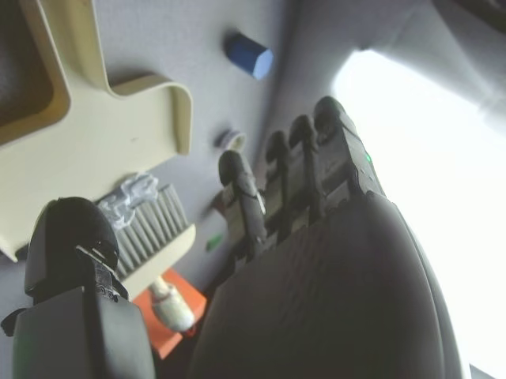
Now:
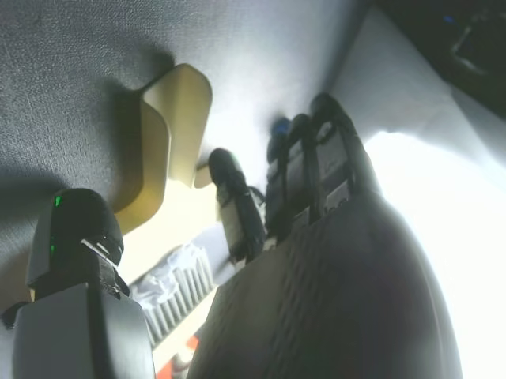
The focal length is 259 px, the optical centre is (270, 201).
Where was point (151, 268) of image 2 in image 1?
[105, 196]
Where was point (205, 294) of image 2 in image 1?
[179, 231]
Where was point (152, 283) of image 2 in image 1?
[106, 208]
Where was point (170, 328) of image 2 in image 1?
[142, 260]
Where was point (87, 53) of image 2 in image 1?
out of view
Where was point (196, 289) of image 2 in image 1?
[168, 226]
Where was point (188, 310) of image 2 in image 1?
[161, 245]
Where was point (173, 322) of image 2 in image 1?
[144, 254]
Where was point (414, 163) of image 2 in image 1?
[391, 82]
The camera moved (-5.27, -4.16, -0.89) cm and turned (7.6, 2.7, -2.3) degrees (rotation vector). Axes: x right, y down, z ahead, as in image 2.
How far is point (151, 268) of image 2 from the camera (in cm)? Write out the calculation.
In image 1: (105, 196)
Lens distortion: small
With the camera's turn undone = (105, 196) rotated by (-7.6, -2.7, 2.3) degrees = (86, 224)
Disparity in x = 86 − 151 = -65 px
Pixels from centre = 86 − 270 = -184 px
Depth = (focal length × move right − pixels from centre × move ahead) / disparity = (259 × (-5.27) − (-184) × (-0.89)) / (-65) = (-1364.93 − 163.76) / (-65) = -1528.69 / (-65) = 23.5 cm
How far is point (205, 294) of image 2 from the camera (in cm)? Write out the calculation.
In image 1: (179, 231)
Lens distortion: small
With the camera's turn undone = (179, 231) rotated by (-7.6, -2.7, 2.3) degrees = (161, 263)
Disparity in x = 161 − 205 = -44 px
Pixels from centre = 161 − 270 = -109 px
Depth = (focal length × move right − pixels from centre × move ahead) / disparity = (259 × (-5.27) − (-109) × (-0.89)) / (-44) = (-1364.93 − 97.01) / (-44) = -1461.94 / (-44) = 33.2 cm
